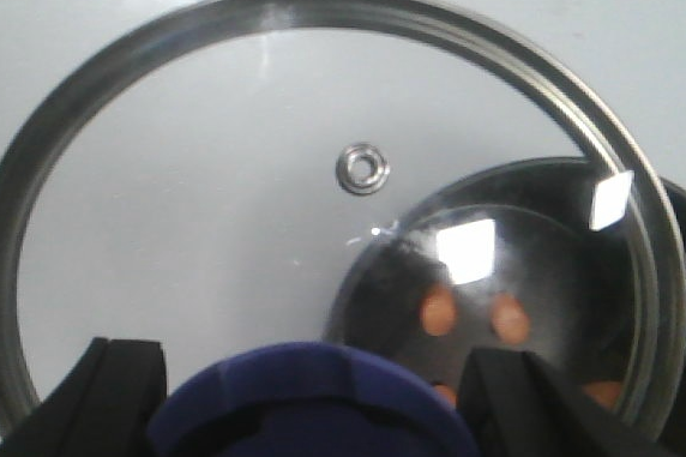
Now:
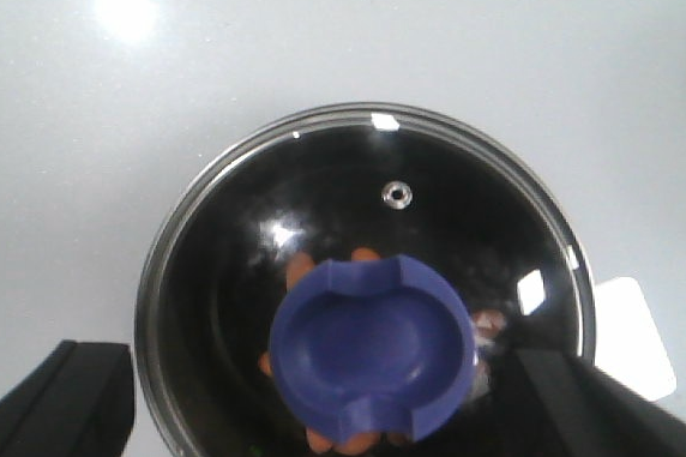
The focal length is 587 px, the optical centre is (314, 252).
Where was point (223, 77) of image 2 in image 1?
[405, 95]
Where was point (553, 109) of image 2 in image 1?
out of view
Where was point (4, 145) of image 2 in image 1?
[167, 115]
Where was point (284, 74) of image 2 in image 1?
[467, 106]
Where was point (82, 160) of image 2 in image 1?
[244, 147]
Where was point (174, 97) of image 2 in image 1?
[350, 104]
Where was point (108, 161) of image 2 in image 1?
[270, 154]
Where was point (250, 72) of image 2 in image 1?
[432, 96]
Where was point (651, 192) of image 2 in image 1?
out of view
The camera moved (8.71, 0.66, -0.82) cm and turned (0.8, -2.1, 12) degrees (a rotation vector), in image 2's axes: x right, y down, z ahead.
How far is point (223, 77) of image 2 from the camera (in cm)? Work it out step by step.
Match in image 1: (405, 95)
Lens distortion: small
With the camera's turn undone = (405, 95) rotated by (-0.8, 2.1, -12) degrees = (393, 85)
Parallax in x = 393 − 223 = 170 px
Pixels from centre = 393 − 314 = 79 px
Depth = (focal length × move right − pixels from centre × move ahead) ÷ parallax = (587 × 8.71 − 79 × (-0.82)) ÷ 170 = (5112.77 − (-64.78)) ÷ 170 = 5177.55 ÷ 170 = 30.5 cm
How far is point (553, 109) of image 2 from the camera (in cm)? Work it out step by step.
Match in image 1: out of view, so can't triangulate
Depth by eye ≈ 30.3 cm
